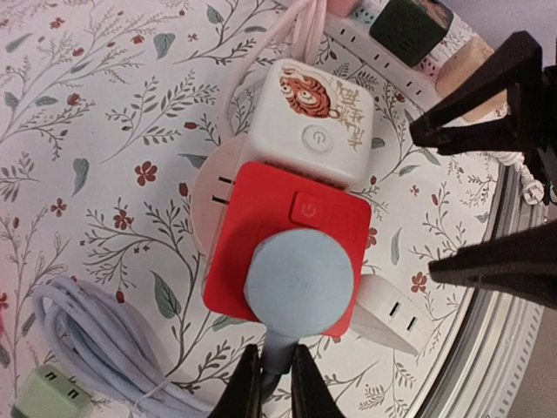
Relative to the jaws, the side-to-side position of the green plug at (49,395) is 13 centimetres left.
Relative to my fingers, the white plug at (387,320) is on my right.
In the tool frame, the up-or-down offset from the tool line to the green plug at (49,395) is 6 centimetres down.
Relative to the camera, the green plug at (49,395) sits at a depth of 11 centimetres.
